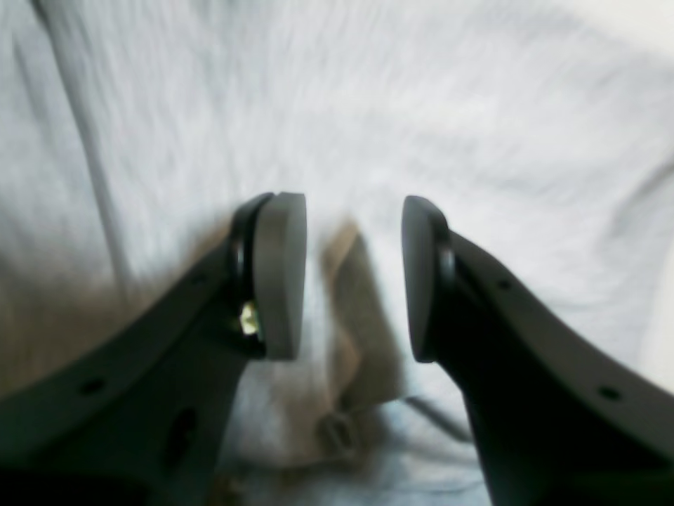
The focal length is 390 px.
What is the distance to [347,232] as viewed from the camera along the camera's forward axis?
139mm

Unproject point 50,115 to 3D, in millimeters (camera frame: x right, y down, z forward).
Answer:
(-92, -44, 127)

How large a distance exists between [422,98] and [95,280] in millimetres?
130

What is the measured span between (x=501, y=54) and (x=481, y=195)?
56 mm

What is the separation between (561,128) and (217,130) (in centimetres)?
13.2

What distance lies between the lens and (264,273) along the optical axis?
0.09 m

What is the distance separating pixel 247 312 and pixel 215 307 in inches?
0.51

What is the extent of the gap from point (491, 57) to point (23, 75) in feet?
0.53

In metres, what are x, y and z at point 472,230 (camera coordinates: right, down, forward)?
(0.052, -0.008, 0.145)

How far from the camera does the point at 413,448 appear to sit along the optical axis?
14.4cm

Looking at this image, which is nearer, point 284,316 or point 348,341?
point 284,316

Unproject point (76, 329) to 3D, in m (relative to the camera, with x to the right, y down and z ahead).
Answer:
(-0.085, 0.025, 0.129)

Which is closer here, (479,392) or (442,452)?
(479,392)

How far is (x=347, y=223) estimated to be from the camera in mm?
139

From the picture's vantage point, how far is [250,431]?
0.446 ft

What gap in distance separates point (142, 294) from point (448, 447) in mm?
124

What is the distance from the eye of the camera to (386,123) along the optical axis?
0.460 ft

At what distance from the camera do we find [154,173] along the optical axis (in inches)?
5.07

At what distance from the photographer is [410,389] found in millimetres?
142

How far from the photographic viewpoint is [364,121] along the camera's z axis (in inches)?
5.47

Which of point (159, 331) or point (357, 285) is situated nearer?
point (159, 331)
